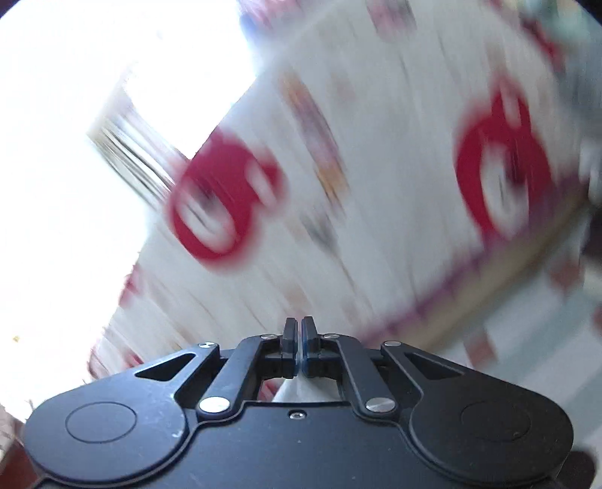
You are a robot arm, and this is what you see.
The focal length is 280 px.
Nearer to camera: the spot at pixel (198,324), or the spot at pixel (462,251)?
Answer:
The spot at pixel (462,251)
What's the depth of the spot at pixel (316,245) in this frame?
Answer:
41.7 cm
In the actual world, the spot at pixel (362,89) is how far from the spot at pixel (480,285)?
Answer:
34.9 cm
In this picture, how far from the camera is the spot at pixel (480,285)?
Answer:
38.7 cm
